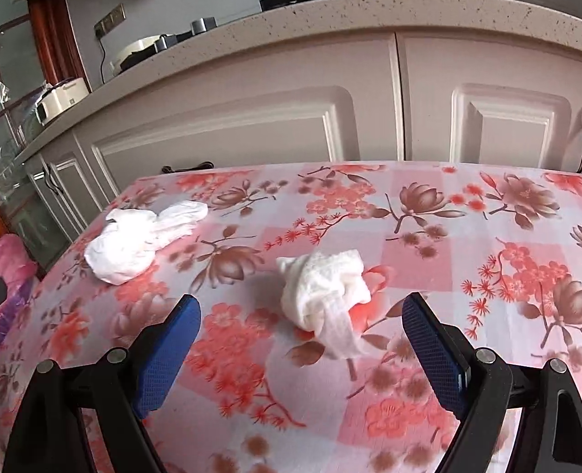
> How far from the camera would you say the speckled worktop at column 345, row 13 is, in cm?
About 21.3 cm.
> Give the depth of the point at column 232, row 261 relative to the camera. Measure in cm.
About 25.0 cm.
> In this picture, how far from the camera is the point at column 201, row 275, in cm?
About 24.5 cm.
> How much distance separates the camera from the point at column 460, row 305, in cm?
About 16.2 cm.
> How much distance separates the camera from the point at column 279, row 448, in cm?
About 12.4 cm.
